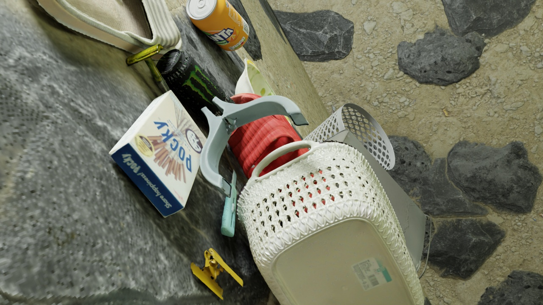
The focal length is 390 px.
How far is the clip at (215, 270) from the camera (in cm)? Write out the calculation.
Opposite edges: (208, 249), (242, 286)
Real size across the view: about 5.1 cm
Size in pixels = sqrt((242 - 208)^2 + (286 - 249)^2) = 50 px
Depth = focal length * real size / size in pixels = 390 * 5.1 / 50 = 39.8 cm
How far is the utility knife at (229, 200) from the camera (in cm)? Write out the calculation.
Opposite edges: (233, 171), (229, 237)
Real size across the view: about 8.8 cm
Size in pixels = sqrt((233 - 229)^2 + (237 - 171)^2) = 66 px
Depth = focal length * real size / size in pixels = 390 * 8.8 / 66 = 52.0 cm
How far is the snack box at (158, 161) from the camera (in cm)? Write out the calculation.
Opposite edges: (122, 136), (184, 208)
Real size across the view: about 10.1 cm
Size in pixels = sqrt((184 - 122)^2 + (208 - 136)^2) = 95 px
Depth = focal length * real size / size in pixels = 390 * 10.1 / 95 = 41.5 cm
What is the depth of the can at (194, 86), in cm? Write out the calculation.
Opposite edges: (164, 54), (221, 114)
Real size across the view: about 11.6 cm
Size in pixels = sqrt((221 - 164)^2 + (114 - 54)^2) = 83 px
Depth = focal length * real size / size in pixels = 390 * 11.6 / 83 = 54.5 cm
